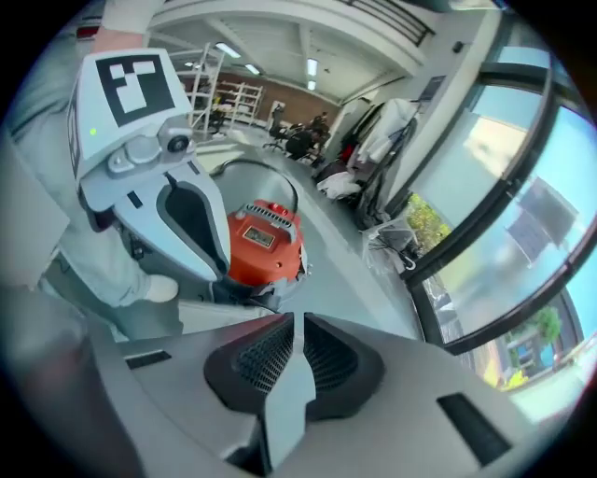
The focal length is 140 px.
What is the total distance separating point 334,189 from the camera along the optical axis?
1.534 m

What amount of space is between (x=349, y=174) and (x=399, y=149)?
590 mm

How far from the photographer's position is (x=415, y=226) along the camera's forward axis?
121.2 cm

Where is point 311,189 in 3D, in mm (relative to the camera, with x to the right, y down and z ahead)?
(156, -618, 1592)

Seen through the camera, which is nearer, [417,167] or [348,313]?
[348,313]

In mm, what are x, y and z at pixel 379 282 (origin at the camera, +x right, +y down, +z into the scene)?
(597, 299, 930)

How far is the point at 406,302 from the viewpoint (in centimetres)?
89.1

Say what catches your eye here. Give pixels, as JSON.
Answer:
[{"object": "dust bag", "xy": [234, 316]}]

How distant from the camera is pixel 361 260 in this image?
1.017 meters

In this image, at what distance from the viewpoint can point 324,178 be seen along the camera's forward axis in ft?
5.284

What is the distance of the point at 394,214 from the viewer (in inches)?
58.01

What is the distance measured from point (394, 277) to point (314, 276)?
779 millimetres

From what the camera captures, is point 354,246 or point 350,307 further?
point 354,246

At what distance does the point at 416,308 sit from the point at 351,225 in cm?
93.9

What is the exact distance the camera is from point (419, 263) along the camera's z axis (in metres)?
0.998

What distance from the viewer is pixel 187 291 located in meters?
0.475

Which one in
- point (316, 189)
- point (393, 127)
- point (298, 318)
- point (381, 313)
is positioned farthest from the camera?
point (316, 189)

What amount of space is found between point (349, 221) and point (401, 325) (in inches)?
39.27
